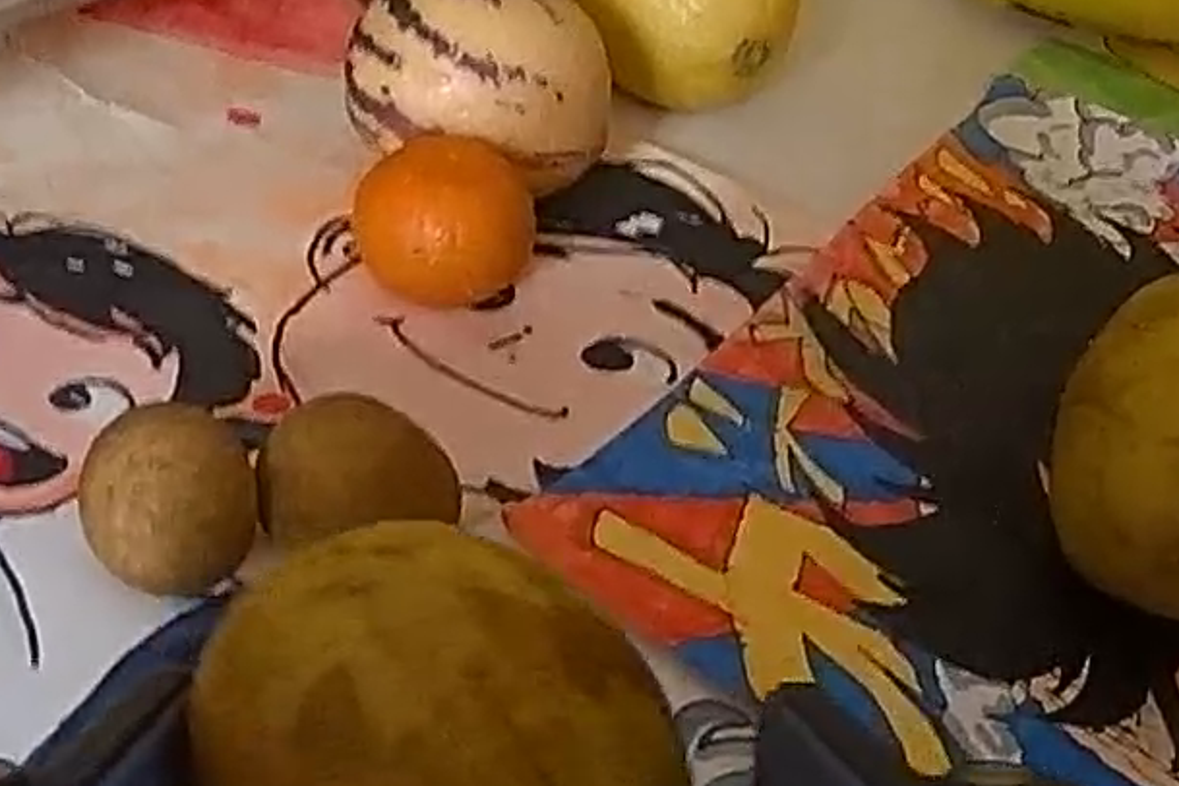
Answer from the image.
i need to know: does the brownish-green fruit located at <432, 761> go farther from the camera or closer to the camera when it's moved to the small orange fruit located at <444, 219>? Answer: farther
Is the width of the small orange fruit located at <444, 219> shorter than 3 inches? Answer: yes
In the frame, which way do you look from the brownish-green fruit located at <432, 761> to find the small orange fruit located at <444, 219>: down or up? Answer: up
